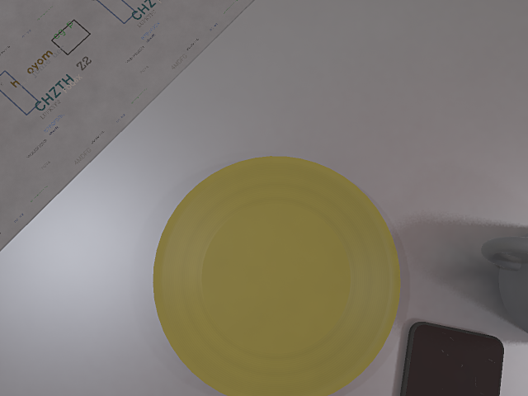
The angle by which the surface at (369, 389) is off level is 0°.
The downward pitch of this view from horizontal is 78°.
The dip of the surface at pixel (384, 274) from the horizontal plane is 28°.
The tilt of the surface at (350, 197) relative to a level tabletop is 29°.
